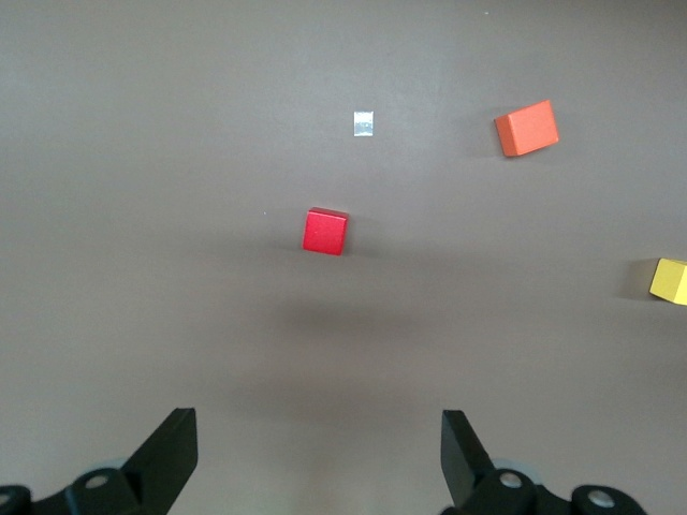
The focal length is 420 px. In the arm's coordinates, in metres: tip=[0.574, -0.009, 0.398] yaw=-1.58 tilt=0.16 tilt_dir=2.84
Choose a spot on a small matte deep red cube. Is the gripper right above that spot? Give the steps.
Small matte deep red cube: at (325, 224)
Where the gripper would land: (352, 236)
Error right in the picture ~ -0.031 m
Error up in the picture ~ 0.022 m
Picture right, in the arm's axes = (cos(yaw), sin(yaw)) = (cos(-1.58), sin(-1.58)) = (-0.009, -1.000)
Picture up, in the arm's axes = (-sin(yaw), cos(yaw)) = (1.000, -0.009)
Move = error right * picture right + error up * picture up = -0.031 * (-0.009, -1.000) + 0.022 * (1.000, -0.009) = (0.022, 0.031) m
New position = tip + move = (0.574, -0.009) + (0.022, 0.031) = (0.596, 0.022) m
Length of the move = sqrt(0.022**2 + 0.031**2) = 0.038 m
Lined up (within 0.02 m)? 0.038 >= 0.02, so no
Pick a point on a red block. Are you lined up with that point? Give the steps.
Red block: at (528, 129)
Where the gripper would land: (352, 236)
Error right in the picture ~ 0.202 m
Error up in the picture ~ 0.129 m
Picture right, in the arm's axes = (cos(yaw), sin(yaw)) = (cos(-1.58), sin(-1.58)) = (-0.009, -1.000)
Picture up, in the arm's axes = (-sin(yaw), cos(yaw)) = (1.000, -0.009)
Move = error right * picture right + error up * picture up = 0.202 * (-0.009, -1.000) + 0.129 * (1.000, -0.009) = (0.127, -0.203) m
New position = tip + move = (0.574, -0.009) + (0.127, -0.203) = (0.701, -0.212) m
Length of the move = sqrt(0.127**2 + (-0.203)**2) = 0.239 m
Lined up (within 0.02 m)? 0.239 >= 0.02, so no
